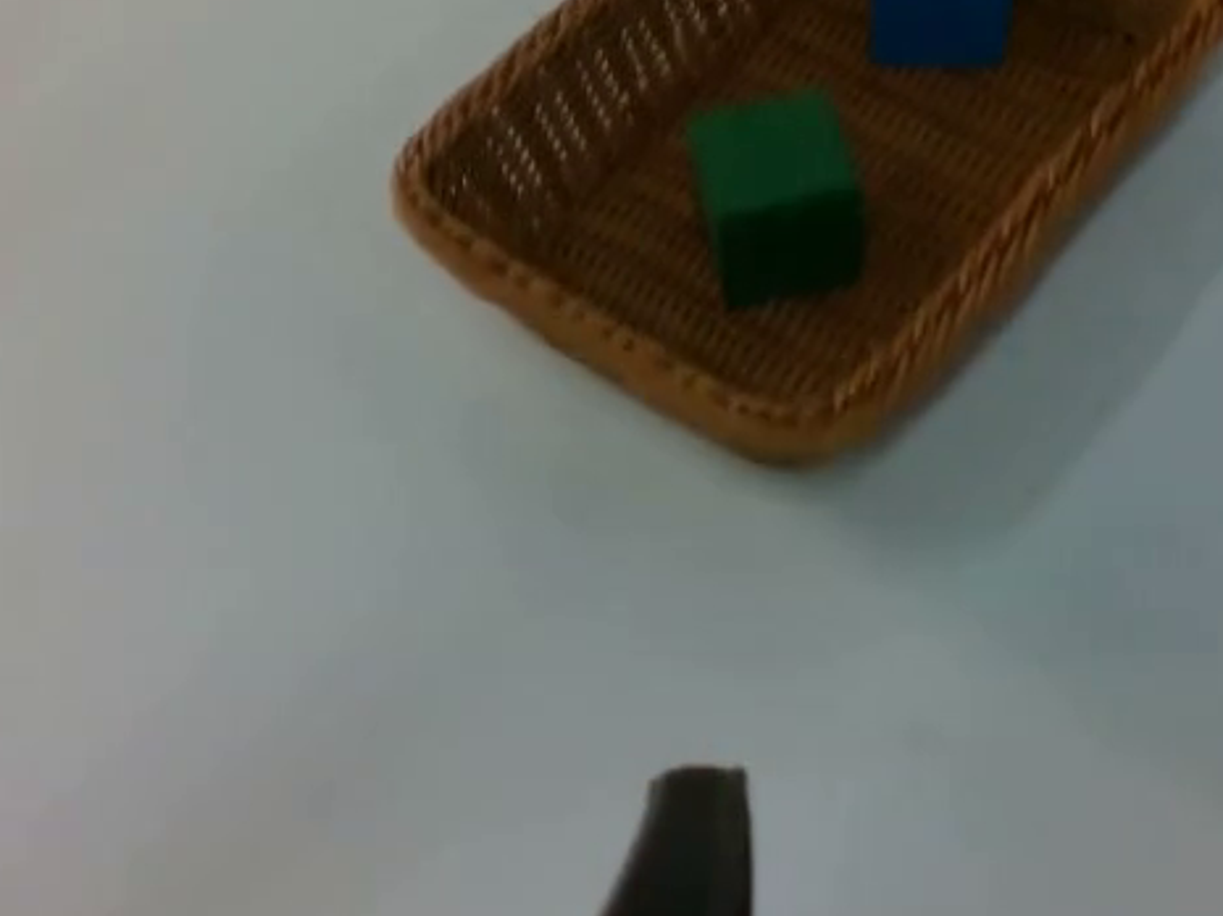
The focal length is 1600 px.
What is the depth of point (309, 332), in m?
0.586
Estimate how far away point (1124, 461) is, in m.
0.529
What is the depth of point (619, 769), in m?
0.486
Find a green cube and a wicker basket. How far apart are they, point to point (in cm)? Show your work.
Green cube: at (771, 161), depth: about 52.9 cm
Wicker basket: at (545, 182), depth: about 58.6 cm
Offset in the image plane: about 7.9 cm
Depth offset = 58.6 - 52.9 = 5.7 cm
Distance = sqrt(offset in the image plane^2 + depth offset^2) = sqrt(7.9^2 + 5.7^2) = 9.7 cm
